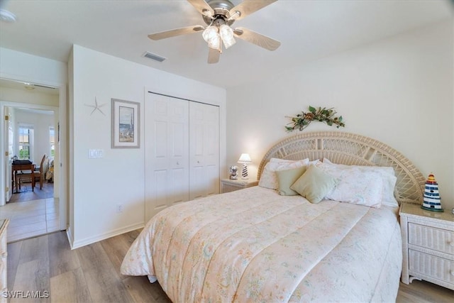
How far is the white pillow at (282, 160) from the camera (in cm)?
293.8
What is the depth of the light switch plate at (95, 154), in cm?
256.8
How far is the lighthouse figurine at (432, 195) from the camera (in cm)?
183.8
